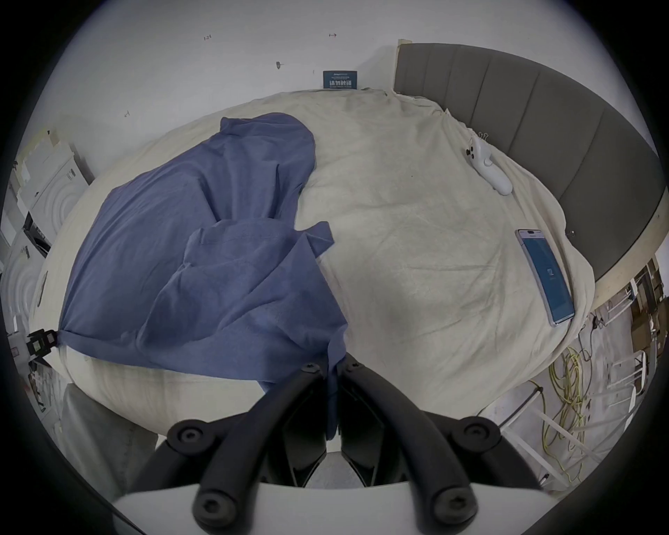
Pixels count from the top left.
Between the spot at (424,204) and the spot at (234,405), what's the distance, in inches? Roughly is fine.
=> About 12 in
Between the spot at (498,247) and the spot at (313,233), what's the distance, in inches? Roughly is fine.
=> About 9 in
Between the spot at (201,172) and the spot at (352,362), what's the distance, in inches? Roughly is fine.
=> About 14 in
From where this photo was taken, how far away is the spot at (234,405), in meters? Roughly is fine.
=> About 0.13 m
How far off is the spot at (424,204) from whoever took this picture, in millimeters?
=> About 228 mm
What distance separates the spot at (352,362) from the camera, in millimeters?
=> About 89 mm
